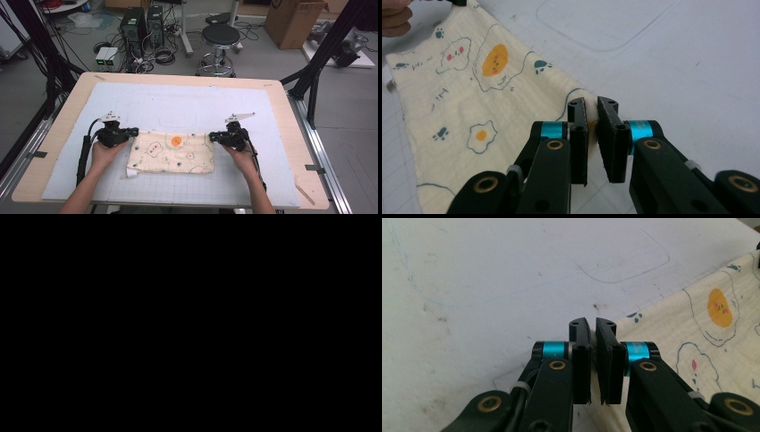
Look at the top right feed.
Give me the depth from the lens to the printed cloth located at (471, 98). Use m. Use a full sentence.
Relative to the camera, the printed cloth located at (471, 98) sits at a depth of 0.201 meters.
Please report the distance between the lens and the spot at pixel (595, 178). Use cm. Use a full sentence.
Seen from the camera, the spot at pixel (595, 178) lies at a depth of 12.3 centimeters.
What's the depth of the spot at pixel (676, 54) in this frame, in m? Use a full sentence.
The spot at pixel (676, 54) is at a depth of 0.156 meters.
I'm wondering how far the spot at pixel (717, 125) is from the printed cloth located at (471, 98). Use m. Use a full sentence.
Measured in 3D, the distance from the printed cloth located at (471, 98) to the spot at pixel (717, 125) is 0.212 meters.
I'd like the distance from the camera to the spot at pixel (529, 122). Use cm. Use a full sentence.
The spot at pixel (529, 122) appears at a camera distance of 16.1 centimeters.
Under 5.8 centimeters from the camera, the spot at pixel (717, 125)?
no
